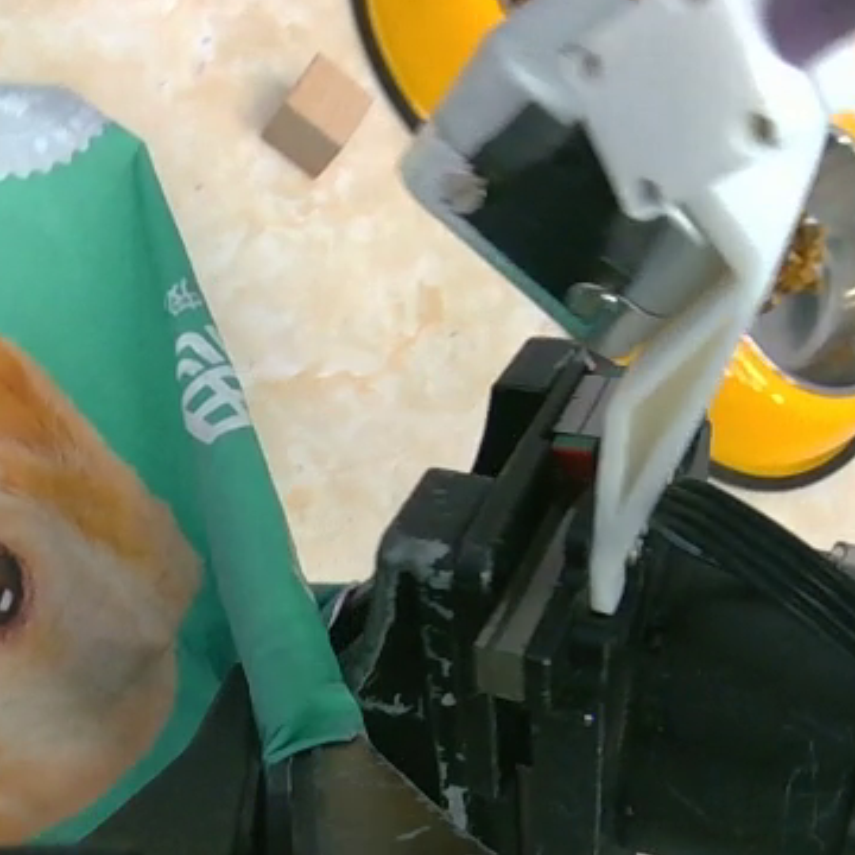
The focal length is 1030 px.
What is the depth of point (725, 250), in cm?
11.8
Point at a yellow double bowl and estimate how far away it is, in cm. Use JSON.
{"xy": [825, 359], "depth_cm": 52.4}
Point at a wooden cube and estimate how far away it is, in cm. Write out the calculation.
Location: (321, 112)
Edges: (288, 156), (347, 77)
Apparent span = √((347 - 288)² + (156 - 77)²) = 99 px
Physical span ≈ 4.0 cm
Distance = focal length · physical span / apparent span = 1030 · 4.0 / 99 = 41.6 cm
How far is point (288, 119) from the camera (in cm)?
42.2
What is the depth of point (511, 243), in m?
0.13
